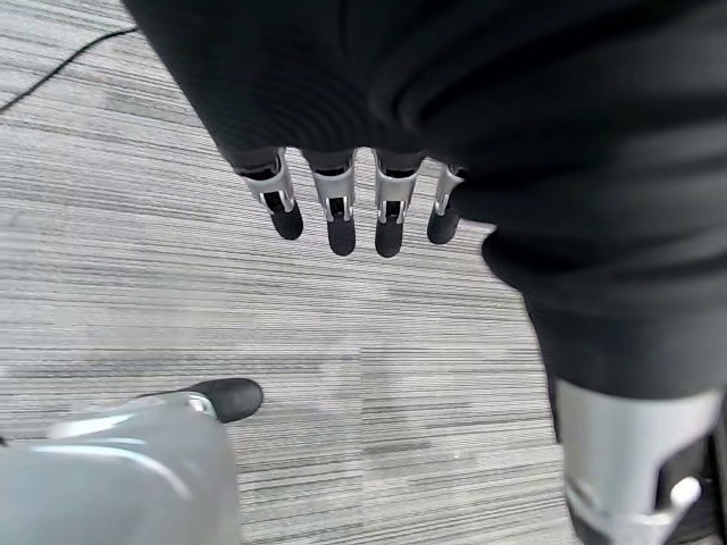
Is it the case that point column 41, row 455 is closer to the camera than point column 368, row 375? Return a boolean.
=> true
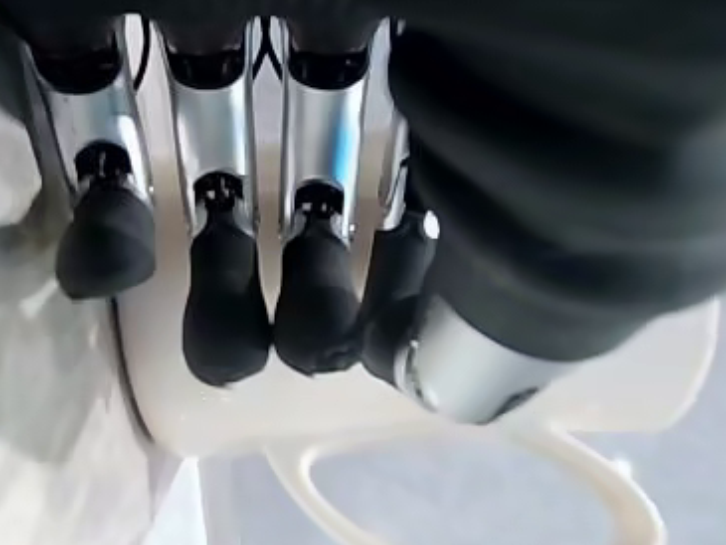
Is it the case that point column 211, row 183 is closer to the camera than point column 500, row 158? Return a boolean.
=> false
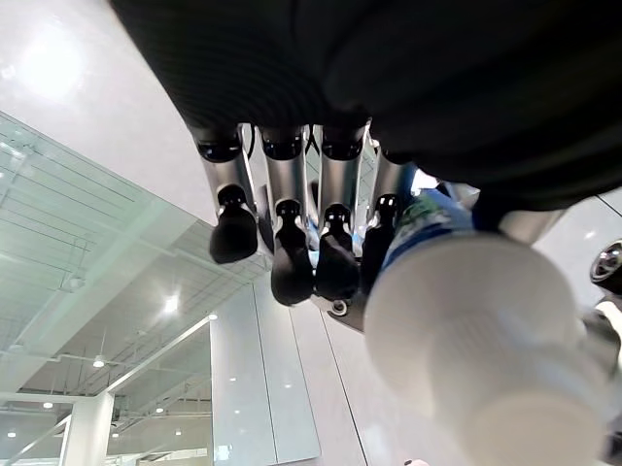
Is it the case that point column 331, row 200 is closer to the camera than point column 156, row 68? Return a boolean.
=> false
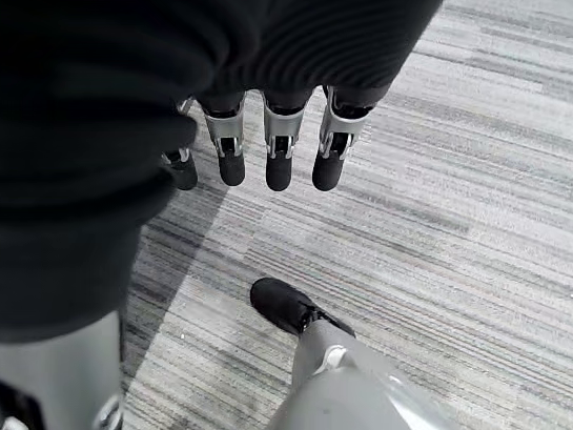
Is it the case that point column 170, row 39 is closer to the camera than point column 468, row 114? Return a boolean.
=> true
